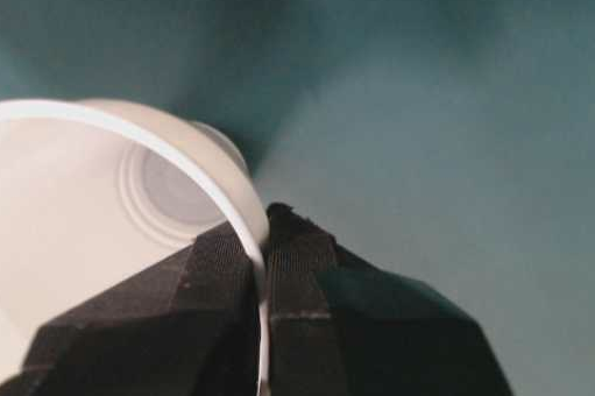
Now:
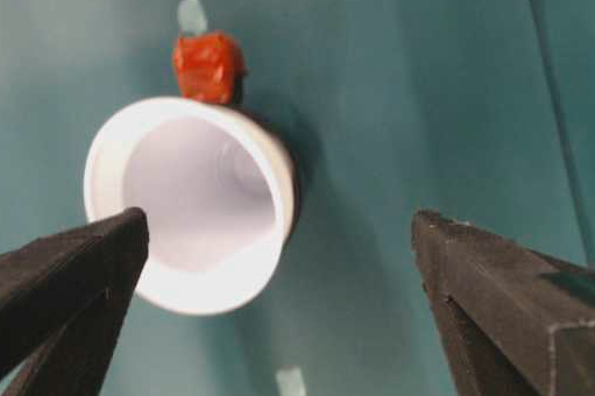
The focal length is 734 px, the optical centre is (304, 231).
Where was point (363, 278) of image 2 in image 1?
out of view
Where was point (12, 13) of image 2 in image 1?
out of view
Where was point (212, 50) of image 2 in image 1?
out of view
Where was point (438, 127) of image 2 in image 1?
out of view
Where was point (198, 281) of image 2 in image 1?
out of view
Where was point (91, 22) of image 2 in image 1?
out of view
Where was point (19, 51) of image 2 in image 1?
out of view
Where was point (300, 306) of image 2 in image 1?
[163, 39]
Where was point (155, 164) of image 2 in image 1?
out of view
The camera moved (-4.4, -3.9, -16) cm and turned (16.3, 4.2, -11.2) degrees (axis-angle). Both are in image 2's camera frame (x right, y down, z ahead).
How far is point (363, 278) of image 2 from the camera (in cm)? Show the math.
Match in image 1: out of view, so can't triangulate
Depth ≈ 35.0 cm
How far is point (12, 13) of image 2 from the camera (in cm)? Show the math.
Match in image 1: out of view, so can't triangulate
Depth ≈ 34.0 cm
